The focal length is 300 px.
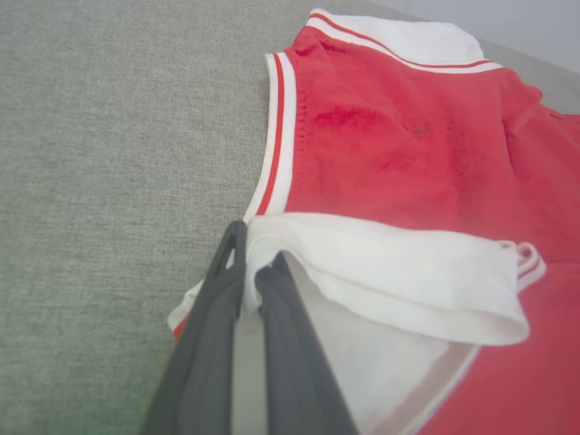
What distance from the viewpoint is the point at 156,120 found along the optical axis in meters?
0.144

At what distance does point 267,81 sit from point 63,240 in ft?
0.467

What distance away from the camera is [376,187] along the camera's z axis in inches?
6.35

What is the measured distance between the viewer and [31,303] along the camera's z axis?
95 millimetres

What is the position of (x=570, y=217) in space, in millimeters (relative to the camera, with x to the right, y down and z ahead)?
(183, 0, 205)

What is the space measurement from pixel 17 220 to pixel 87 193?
2.7 centimetres

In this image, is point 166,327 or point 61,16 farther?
point 61,16

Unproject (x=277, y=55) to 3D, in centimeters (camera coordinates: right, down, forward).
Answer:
(-0.8, -10.1, 18.0)

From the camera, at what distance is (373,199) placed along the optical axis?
0.515 ft

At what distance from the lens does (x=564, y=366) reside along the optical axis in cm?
15.0

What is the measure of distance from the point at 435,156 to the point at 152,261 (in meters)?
0.171

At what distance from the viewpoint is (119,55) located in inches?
6.20

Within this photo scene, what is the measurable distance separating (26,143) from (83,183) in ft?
0.113

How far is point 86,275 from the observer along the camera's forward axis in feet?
0.343

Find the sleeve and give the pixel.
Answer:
(388, 272)

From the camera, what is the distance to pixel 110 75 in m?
0.149

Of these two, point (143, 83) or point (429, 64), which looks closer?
point (143, 83)
